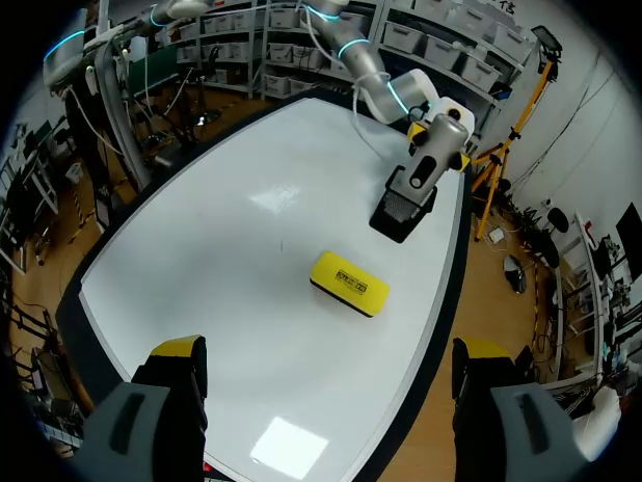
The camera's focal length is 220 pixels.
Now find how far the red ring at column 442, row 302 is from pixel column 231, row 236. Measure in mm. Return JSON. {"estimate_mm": null}
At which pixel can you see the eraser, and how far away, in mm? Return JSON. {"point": [350, 283], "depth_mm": 297}
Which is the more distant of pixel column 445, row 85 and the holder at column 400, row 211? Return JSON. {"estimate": "pixel column 445, row 85"}
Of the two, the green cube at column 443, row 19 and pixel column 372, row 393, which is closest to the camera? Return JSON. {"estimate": null}
